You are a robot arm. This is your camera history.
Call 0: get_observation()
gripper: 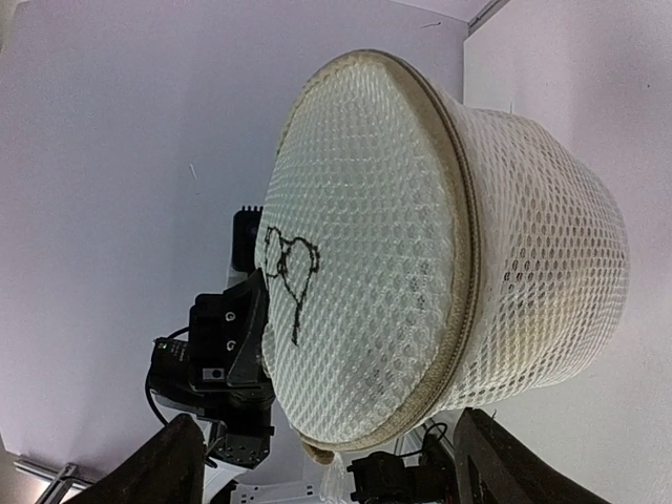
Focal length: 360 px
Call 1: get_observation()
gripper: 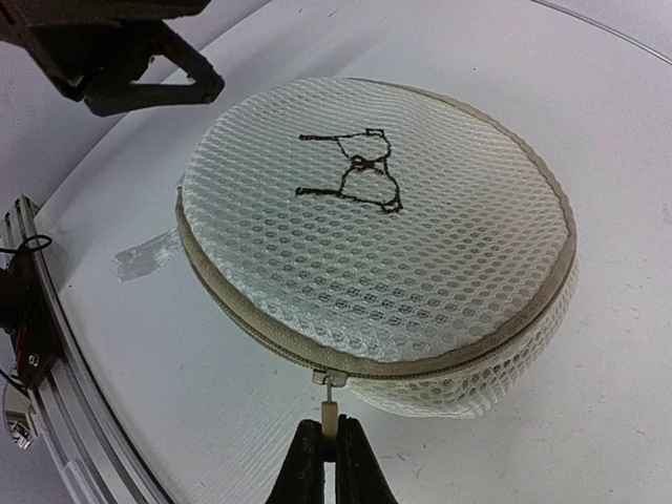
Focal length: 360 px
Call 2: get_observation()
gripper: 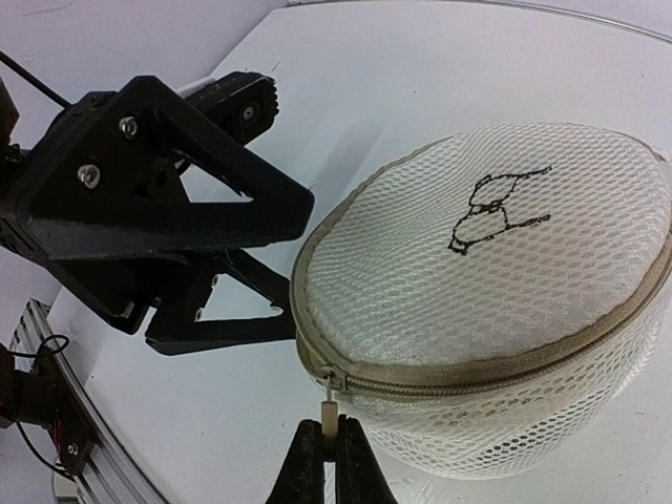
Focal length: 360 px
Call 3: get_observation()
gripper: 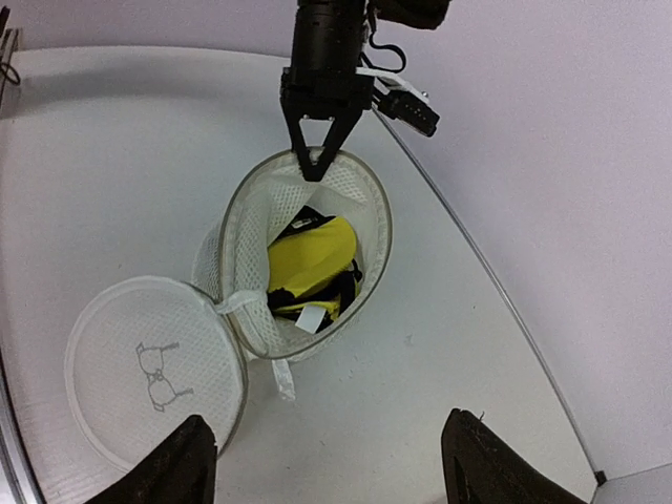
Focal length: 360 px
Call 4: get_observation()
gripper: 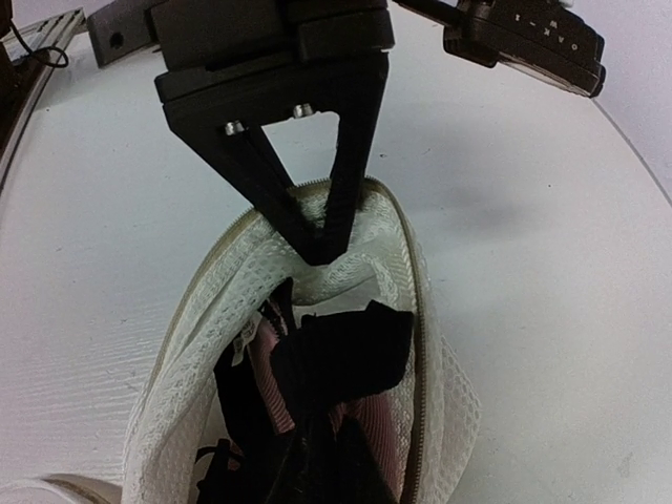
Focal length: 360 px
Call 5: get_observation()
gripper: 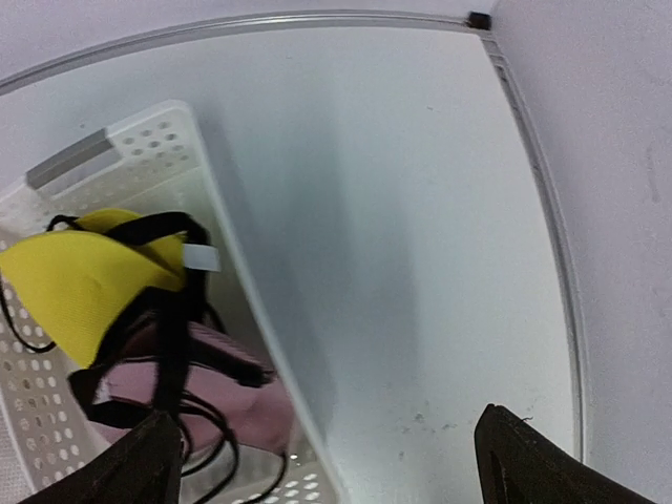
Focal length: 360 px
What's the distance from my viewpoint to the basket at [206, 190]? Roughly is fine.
29 cm.
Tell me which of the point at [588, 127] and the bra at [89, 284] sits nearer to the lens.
The bra at [89, 284].
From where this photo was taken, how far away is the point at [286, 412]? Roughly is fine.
22 cm.
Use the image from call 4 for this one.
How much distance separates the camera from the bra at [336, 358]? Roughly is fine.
9 cm.
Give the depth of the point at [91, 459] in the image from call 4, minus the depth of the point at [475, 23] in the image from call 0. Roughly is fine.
-41 cm.
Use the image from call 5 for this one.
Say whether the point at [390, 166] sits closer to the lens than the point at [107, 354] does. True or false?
False.
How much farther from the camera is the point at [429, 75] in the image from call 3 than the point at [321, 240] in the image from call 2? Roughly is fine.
53 cm.
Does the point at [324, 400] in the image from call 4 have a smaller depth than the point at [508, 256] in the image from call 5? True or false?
True.
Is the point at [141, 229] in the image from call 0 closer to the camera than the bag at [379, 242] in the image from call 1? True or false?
False.
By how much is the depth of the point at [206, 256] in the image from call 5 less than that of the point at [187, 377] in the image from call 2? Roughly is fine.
9 cm.
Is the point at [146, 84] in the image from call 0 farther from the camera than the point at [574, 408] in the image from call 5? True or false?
True.
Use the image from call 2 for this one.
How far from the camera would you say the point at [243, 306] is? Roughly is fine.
32 cm.
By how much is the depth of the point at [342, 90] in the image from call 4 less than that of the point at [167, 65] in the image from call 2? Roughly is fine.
41 cm.
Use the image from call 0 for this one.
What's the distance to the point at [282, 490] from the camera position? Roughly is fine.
44 cm.
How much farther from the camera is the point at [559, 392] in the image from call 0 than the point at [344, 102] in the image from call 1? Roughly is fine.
16 cm.
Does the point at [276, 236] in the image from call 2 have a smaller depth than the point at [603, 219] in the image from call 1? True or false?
True.
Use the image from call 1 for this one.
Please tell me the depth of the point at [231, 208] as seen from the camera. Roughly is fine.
11 cm.
